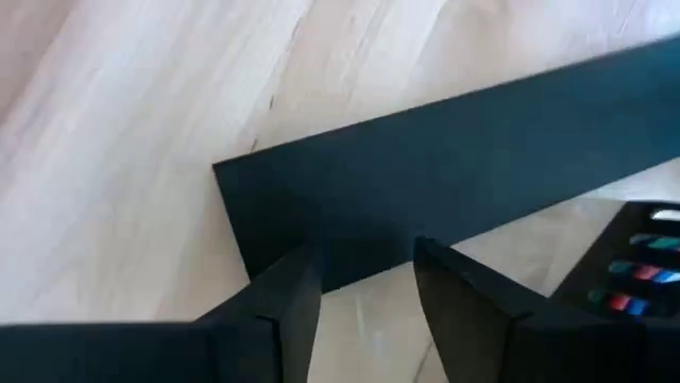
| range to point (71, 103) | 11 centimeters |
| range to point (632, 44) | 16 centimeters |
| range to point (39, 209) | 11 centimeters |
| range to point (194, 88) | 12 centimeters |
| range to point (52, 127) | 11 centimeters |
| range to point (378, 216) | 12 centimeters |
